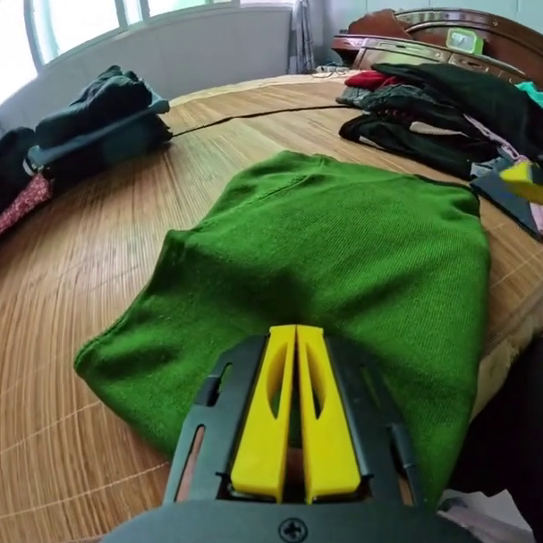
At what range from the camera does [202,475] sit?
5.1 centimetres

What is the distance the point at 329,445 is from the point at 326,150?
51.2 cm

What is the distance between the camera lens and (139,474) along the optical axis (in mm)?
130

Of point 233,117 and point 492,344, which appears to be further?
point 233,117

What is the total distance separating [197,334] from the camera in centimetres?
18.2

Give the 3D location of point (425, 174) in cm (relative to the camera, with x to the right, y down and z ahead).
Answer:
(27.3, -19.4, 40.5)

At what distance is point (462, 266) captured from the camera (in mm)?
174

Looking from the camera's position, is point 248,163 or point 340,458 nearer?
point 340,458

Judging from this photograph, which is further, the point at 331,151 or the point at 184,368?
the point at 331,151

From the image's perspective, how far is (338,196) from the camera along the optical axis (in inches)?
9.80

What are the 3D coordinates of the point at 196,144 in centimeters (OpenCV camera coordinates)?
(-18.2, -31.5, 57.9)

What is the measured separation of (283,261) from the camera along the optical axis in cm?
18.7

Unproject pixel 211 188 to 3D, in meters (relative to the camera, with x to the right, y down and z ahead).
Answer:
(-0.095, -0.135, 0.398)

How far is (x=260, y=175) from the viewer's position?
0.291m

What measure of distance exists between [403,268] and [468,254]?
7.4cm

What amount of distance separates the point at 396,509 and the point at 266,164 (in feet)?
1.091

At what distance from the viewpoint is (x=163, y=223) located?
0.345 meters

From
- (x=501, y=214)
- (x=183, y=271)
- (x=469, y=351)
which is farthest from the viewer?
(x=501, y=214)

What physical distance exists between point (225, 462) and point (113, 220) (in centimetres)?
43.9

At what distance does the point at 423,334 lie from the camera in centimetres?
14.0

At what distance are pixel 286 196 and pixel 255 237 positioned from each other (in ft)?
0.231

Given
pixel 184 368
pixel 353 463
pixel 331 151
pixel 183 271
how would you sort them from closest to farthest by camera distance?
pixel 353 463 < pixel 184 368 < pixel 183 271 < pixel 331 151

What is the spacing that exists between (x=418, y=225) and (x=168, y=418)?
260mm
